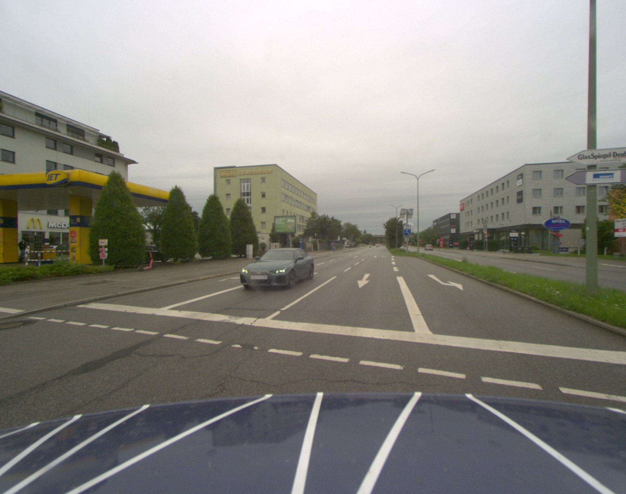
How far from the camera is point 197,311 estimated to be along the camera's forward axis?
771 cm

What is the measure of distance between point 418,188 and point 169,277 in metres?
30.0

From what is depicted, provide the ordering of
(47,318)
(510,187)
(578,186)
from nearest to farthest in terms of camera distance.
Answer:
(578,186)
(47,318)
(510,187)

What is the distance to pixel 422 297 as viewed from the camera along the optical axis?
346 inches

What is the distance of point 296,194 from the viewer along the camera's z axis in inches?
3050

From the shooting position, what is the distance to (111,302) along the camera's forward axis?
9.20 m

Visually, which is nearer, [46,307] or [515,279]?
[46,307]

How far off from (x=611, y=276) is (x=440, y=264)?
8574 mm

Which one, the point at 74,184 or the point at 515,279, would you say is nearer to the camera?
the point at 515,279

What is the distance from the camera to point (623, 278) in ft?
45.7

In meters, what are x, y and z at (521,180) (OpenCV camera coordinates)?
(37.85, -12.09, 51.60)

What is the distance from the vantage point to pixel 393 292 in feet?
31.7

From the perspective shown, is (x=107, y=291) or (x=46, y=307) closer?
(x=46, y=307)

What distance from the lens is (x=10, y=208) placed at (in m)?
21.8

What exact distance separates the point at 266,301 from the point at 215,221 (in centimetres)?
1816

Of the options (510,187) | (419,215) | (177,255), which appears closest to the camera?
(177,255)

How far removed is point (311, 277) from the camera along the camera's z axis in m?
13.0

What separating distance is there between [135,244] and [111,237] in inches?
43.4

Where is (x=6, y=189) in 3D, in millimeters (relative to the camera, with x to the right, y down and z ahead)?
(-18017, -3370, 17606)

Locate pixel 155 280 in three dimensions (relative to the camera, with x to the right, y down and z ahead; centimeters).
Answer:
(-723, 156, 1355)

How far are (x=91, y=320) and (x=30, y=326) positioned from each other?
1097 mm

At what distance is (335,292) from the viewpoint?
10116 mm

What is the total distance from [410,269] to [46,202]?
88.4ft
